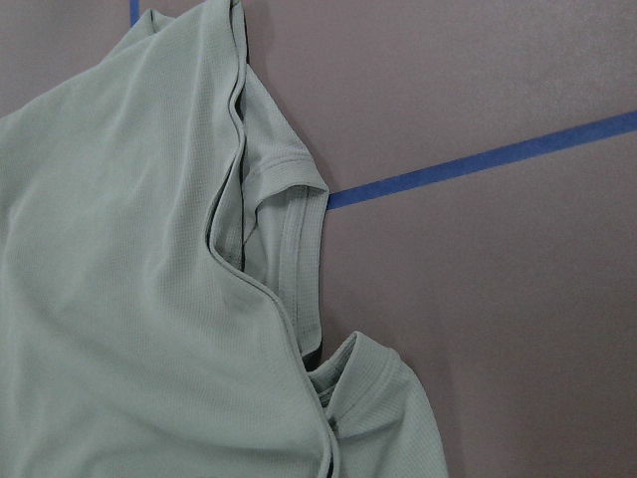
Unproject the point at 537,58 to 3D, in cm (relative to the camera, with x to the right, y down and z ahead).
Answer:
(11.9, -9.8, 25.1)

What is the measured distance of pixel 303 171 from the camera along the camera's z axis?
28.6 centimetres

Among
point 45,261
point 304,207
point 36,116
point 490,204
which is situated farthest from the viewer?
point 36,116

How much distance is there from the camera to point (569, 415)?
0.702ft

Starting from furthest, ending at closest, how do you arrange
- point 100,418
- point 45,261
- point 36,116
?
point 36,116 > point 45,261 > point 100,418

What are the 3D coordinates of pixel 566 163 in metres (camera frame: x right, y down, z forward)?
(0.126, -0.038, 0.235)

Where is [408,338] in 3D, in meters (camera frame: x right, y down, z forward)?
(0.049, 0.055, 0.251)

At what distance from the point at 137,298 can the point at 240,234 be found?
0.093 meters

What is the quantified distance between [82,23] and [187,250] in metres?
0.262

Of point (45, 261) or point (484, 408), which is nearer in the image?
point (484, 408)

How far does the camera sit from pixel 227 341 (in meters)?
0.290

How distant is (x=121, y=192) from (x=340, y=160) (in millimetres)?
177

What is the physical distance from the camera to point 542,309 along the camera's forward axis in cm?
22.7

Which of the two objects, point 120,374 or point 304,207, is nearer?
point 304,207

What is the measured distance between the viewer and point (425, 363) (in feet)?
0.806

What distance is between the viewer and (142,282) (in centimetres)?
32.6

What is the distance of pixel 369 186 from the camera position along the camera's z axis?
0.904 feet

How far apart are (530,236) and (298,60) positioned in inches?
7.43

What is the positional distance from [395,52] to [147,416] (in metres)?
0.285

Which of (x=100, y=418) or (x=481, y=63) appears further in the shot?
(x=100, y=418)

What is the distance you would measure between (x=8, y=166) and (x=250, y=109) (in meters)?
0.258

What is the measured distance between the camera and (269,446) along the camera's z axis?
263mm

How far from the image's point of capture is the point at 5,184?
1.364 ft
